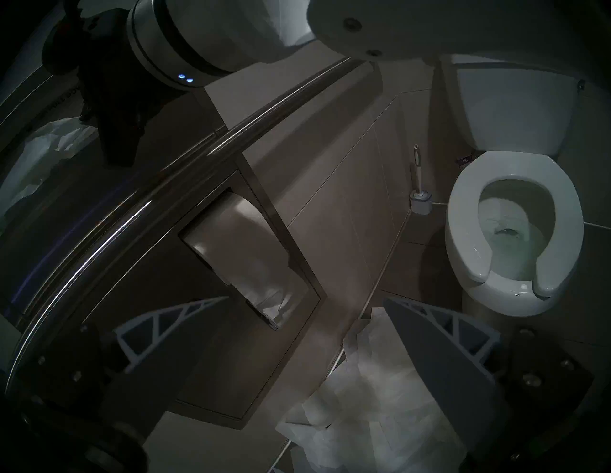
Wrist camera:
Input: Which object lies further away from the lens, the toilet brush near x=421, y=201 or the toilet seat cover near x=493, y=166? Answer in JSON.
Output: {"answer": "toilet brush"}
Input: What does the toilet paper roll near x=234, y=239 measure across, in mm? No need to be exact. Answer in JSON.
Output: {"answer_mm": 122}
